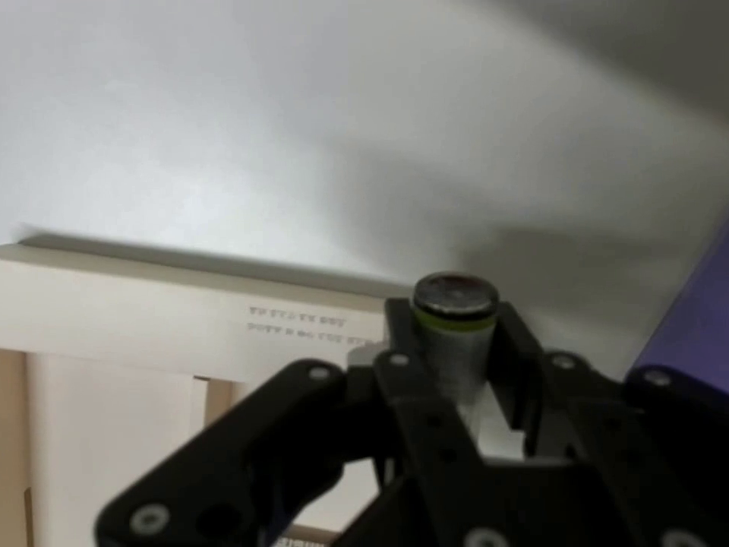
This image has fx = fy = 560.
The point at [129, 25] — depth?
20.1 centimetres
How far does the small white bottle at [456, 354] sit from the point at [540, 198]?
8.9 centimetres
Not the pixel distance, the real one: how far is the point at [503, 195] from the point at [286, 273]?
9.0 centimetres
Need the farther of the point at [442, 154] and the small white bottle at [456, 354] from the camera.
the point at [442, 154]
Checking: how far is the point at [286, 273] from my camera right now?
22.5 centimetres
